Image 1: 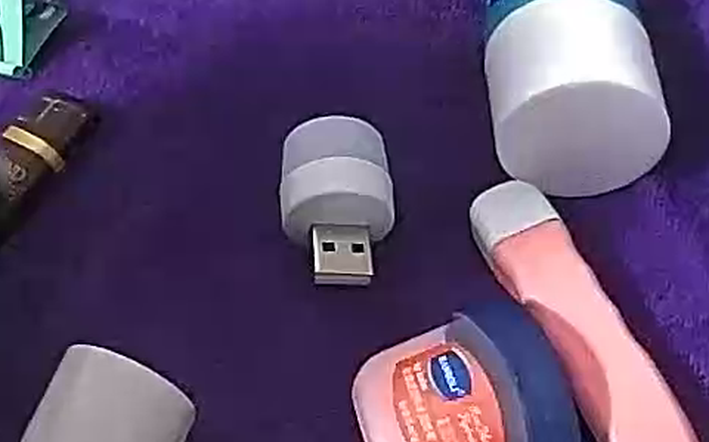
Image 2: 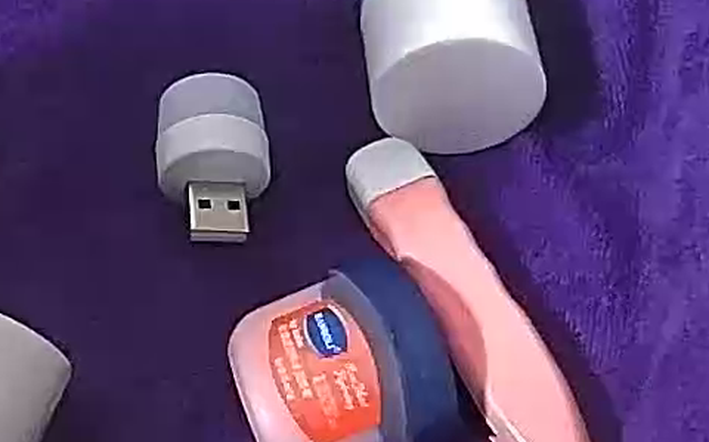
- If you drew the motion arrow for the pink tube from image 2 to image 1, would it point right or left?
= right
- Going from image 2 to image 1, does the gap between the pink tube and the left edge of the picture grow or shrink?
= grow
